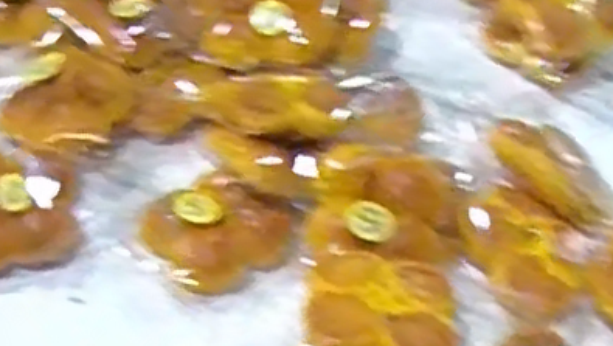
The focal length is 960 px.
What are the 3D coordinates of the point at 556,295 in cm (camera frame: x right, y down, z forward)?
(20.0, 9.8, 78.8)

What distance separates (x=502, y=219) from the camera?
2.671 ft

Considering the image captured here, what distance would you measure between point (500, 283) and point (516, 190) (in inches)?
3.32

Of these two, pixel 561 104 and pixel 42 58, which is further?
pixel 561 104

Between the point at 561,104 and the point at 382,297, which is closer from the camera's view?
the point at 382,297

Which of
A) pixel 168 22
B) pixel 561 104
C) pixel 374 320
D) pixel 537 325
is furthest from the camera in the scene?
pixel 561 104

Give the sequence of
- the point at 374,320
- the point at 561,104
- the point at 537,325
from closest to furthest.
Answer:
the point at 374,320, the point at 537,325, the point at 561,104

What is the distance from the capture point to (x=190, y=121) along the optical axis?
2.806ft

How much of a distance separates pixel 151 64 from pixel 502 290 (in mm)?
367

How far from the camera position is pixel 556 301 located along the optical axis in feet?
2.581

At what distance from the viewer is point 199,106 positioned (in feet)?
2.818

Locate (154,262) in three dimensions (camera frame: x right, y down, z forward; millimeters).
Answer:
(-125, 74, 787)

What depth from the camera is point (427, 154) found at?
84.4 cm

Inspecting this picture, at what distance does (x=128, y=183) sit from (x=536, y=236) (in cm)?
34.8

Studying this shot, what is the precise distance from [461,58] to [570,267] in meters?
0.292

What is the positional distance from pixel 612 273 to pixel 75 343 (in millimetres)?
433

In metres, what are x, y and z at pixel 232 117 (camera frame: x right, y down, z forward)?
(-0.066, -0.049, 0.849)

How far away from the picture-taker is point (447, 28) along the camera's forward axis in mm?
1024

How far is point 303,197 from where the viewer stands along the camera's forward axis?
82.1 cm

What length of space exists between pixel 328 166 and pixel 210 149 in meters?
0.105

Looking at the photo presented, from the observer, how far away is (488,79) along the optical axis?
99.7 cm

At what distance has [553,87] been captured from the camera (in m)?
0.996

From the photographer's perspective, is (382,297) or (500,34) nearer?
(382,297)
